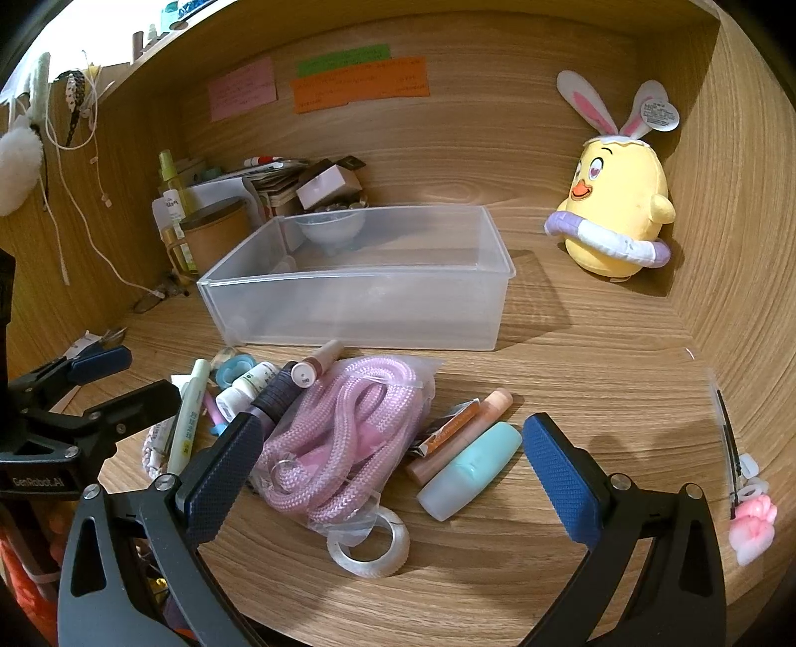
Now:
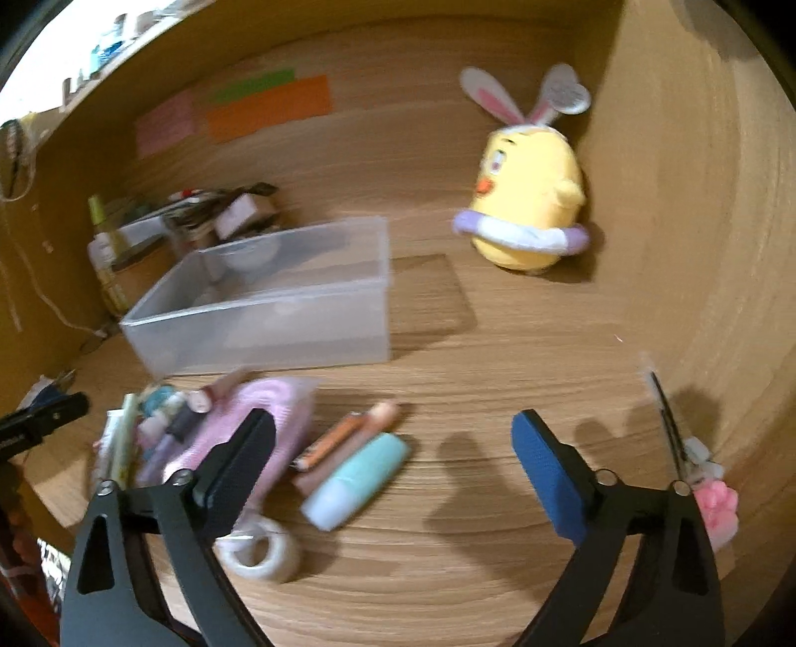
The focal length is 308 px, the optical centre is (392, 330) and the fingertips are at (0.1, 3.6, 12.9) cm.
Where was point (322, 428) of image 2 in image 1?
[434, 413]
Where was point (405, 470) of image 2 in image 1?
[516, 461]
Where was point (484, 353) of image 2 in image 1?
[579, 353]
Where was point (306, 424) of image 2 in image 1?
[427, 407]
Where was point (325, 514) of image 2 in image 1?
[440, 503]
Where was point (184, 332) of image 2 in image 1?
[265, 299]
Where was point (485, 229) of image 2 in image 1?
[584, 232]
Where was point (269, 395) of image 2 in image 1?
[384, 374]
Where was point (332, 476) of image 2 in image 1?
[451, 463]
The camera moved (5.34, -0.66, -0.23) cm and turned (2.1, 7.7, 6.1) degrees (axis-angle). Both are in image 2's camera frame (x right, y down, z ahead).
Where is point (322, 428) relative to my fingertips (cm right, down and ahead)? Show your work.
In image 1: (434, 413)
Lens distortion: small
Corrected for the turn = (434, 413) rotated by (-2.1, -7.7, -6.1) degrees = (402, 421)
Shift in x = 402 - 322 = 80 px
Pixels from centre = 402 - 392 = 10 px
Depth = (focal length × move right - pixels from centre × move ahead) / shift = (308 × 5.34 - 10 × (-0.23)) / 80 = (1644.72 - (-2.3)) / 80 = 1647.02 / 80 = 20.6 cm
Right of the camera ≈ -5.0 cm
Down from the camera ≈ 6.9 cm
From the fingertips = (right, down, depth) - fingertips = (-5.0, 6.9, 20.6) - (0.1, 3.6, 12.9) = (-5.1, 3.3, 7.7) cm
Between the fingers? no
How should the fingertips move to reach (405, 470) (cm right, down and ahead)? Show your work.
In image 1: (516, 461)
Lens distortion: too large to triangulate
Estimated depth ≈ 17.3 cm
Right of the camera ≈ 0.8 cm
Down from the camera ≈ 8.5 cm
From the fingertips = (right, down, depth) - fingertips = (0.8, 8.5, 17.3) - (0.1, 3.6, 12.9) = (0.7, 4.9, 4.4) cm
Between the fingers? no
